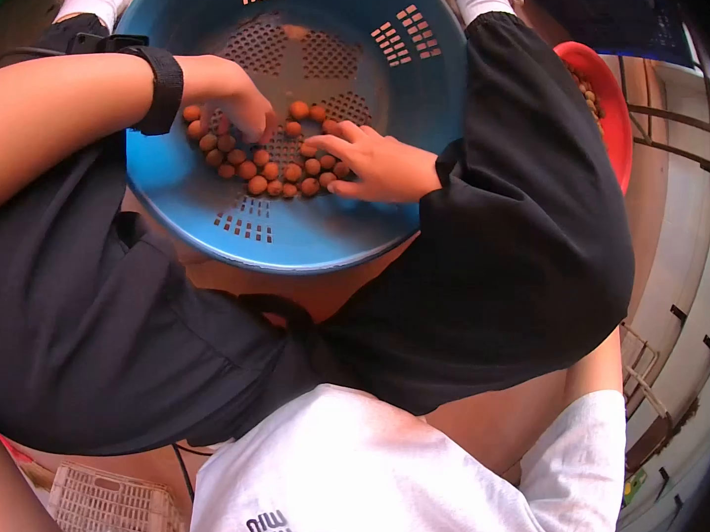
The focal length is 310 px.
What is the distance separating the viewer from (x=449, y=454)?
0.211 meters

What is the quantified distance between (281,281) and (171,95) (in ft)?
1.129

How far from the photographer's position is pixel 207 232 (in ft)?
0.871

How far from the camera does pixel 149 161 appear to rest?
23.6 centimetres

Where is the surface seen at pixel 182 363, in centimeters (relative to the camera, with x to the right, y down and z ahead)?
(-9.0, 5.4, 13.9)

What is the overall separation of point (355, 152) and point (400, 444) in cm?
26.0

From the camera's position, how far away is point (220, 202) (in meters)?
0.314

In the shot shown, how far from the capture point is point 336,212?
1.202ft

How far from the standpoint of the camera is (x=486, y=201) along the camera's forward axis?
0.149m

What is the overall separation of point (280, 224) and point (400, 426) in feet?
0.816

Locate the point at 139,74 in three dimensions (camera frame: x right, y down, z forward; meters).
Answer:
(-0.107, -0.104, 0.106)

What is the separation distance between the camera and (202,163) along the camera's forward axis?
0.316m

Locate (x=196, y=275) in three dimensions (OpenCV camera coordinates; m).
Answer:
(-0.225, 0.014, 0.392)

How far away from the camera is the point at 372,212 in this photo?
14.00 inches

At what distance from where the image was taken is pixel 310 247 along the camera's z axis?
318mm
